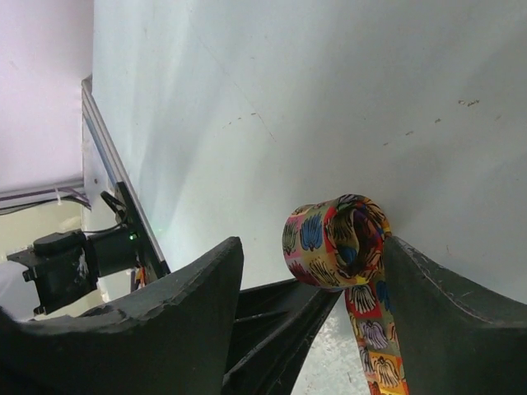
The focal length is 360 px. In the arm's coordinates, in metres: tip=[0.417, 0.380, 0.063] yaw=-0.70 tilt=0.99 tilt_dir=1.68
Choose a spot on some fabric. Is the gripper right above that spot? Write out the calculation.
Fabric: pixel (335, 230)
Going straight down, the gripper lands at: (374, 218)
Offset right in the picture ~ -0.005 m
Offset up in the picture ~ -0.002 m
Picture right, in the arm's axes = (cos(yaw), sin(yaw)) = (cos(-0.70), sin(-0.70)) = (0.765, -0.644)
Picture up, in the arm's axes = (-sin(yaw), cos(yaw)) = (0.644, 0.765)
Move = offset right * picture right + offset up * picture up = -0.005 * (0.765, -0.644) + (-0.002) * (0.644, 0.765) = (-0.005, 0.002) m
Target = tip + move = (0.417, 0.380) + (-0.005, 0.002) = (0.412, 0.382) m
Distance to move = sqrt((-0.005)**2 + 0.002**2) = 0.005 m
Lined up (within 0.02 m)? 0.005 < 0.02, so yes
